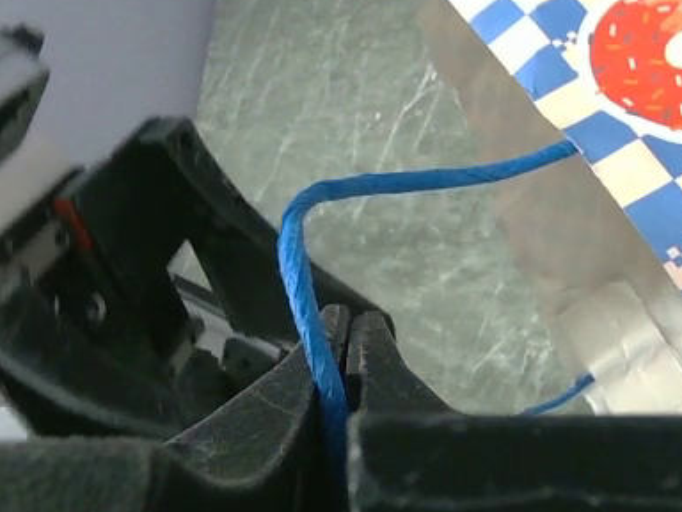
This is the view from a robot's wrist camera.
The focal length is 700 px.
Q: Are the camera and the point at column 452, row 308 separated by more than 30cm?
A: yep
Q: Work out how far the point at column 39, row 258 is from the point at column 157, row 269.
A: about 4.9cm
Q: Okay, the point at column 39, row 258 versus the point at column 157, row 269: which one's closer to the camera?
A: the point at column 39, row 258
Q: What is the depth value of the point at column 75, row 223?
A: about 24.0cm
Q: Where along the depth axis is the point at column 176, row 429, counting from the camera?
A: about 21.5cm
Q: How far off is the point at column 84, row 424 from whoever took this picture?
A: about 21.9cm
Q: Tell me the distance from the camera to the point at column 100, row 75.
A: about 78.0cm
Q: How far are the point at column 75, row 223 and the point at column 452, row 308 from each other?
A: about 33.9cm
